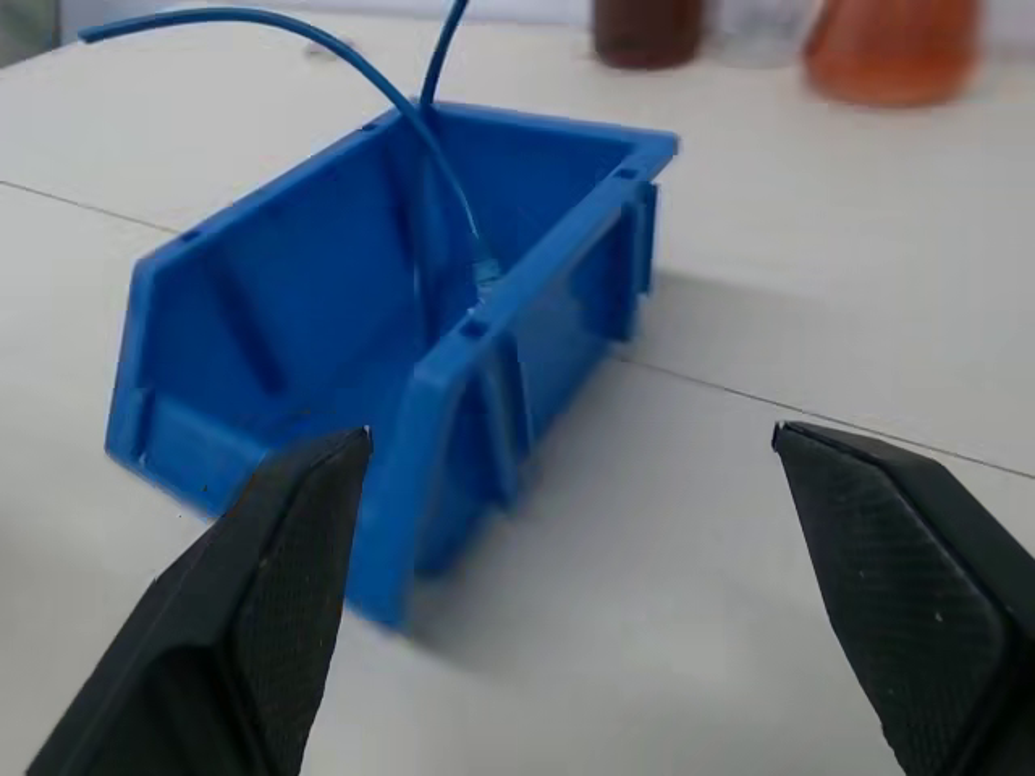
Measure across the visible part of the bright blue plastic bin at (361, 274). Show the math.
Actual size ≈ 13.6 cm
Edge pixels: (250, 196), (558, 413)
Size in the image = √((558 - 250)² + (413 - 196)²) = 377 px
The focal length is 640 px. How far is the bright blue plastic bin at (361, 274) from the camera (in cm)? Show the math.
Distance = focal length · actual size / size in the image = 640 · 13.6 / 377 = 23.1 cm
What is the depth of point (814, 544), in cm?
9.2
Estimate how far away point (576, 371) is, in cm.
25.0
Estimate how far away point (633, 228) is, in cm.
22.3
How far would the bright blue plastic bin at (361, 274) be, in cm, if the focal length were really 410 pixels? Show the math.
Distance = focal length · actual size / size in the image = 410 · 13.6 / 377 = 14.8 cm
